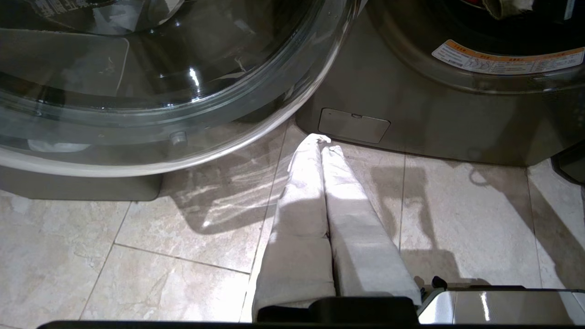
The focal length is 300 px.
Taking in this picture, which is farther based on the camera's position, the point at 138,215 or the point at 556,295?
the point at 138,215

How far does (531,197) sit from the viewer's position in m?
0.78

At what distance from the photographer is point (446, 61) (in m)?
0.55

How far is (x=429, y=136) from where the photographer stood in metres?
0.72

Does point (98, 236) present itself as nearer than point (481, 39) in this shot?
No

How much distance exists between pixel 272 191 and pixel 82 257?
466 mm

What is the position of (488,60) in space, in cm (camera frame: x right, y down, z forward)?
(35.1, -18.6, 53.5)

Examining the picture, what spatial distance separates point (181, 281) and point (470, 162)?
79.3 centimetres

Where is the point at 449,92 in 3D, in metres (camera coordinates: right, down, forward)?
(0.303, -0.140, 0.578)

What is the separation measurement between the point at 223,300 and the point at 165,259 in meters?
0.16

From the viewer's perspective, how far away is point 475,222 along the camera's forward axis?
744 millimetres

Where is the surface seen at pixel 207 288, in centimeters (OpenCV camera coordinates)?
(-19.0, 27.7, 66.1)

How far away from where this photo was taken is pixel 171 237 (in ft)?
2.32

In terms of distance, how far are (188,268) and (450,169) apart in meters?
0.71

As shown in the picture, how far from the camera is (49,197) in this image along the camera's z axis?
0.72 m

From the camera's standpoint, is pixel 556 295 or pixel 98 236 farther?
pixel 98 236

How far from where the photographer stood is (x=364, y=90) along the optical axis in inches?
24.40

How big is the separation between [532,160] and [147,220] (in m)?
0.98

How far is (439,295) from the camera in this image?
44.3cm

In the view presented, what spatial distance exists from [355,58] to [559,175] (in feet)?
2.29

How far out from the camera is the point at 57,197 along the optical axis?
0.71 metres
